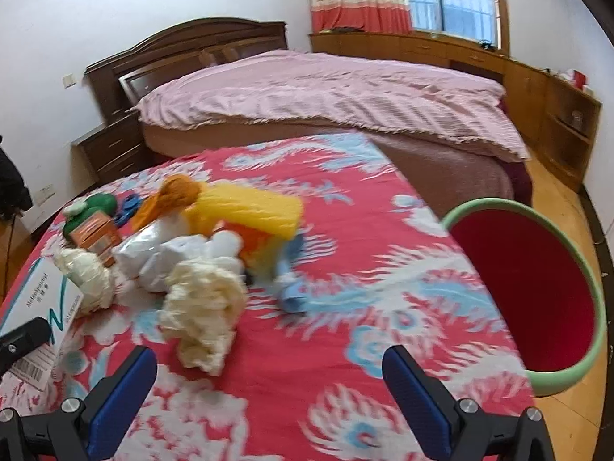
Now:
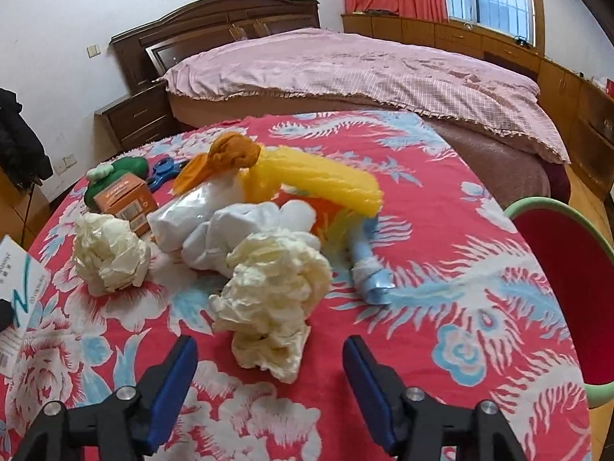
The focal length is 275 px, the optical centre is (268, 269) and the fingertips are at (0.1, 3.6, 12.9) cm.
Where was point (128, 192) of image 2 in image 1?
[98, 228]
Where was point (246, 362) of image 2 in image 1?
[187, 362]
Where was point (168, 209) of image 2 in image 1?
[127, 243]
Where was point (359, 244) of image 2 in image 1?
[280, 262]
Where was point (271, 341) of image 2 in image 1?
[199, 343]
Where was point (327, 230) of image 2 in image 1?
[261, 252]
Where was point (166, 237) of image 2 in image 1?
[128, 267]
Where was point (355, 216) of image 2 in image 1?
[279, 239]
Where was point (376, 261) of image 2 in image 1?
[293, 275]
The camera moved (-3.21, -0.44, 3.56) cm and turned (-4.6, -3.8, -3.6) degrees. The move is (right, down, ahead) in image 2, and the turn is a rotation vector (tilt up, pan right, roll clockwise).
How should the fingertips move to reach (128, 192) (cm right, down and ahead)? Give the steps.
In image 1: (98, 228)
Lens distortion: too large to triangulate
Depth: about 20.4 cm
Right of the camera: about -11.8 cm
Down from the camera: about -6.5 cm
Offset = (right, down, depth) - fingertips = (-11.8, -6.5, 20.4) - (0.1, 3.6, 12.9) = (-11.9, -10.1, 7.5) cm
Between the fingers? no
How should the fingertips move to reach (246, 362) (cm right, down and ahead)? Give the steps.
In image 1: (187, 362)
Lens distortion: too large to triangulate
Depth: about 13.4 cm
Right of the camera: about -1.1 cm
Down from the camera: about 4.7 cm
Offset = (right, down, depth) - fingertips = (-1.1, 4.7, 13.4) - (0.1, 3.6, 12.9) = (-1.2, 1.1, 0.5) cm
Between the fingers? maybe
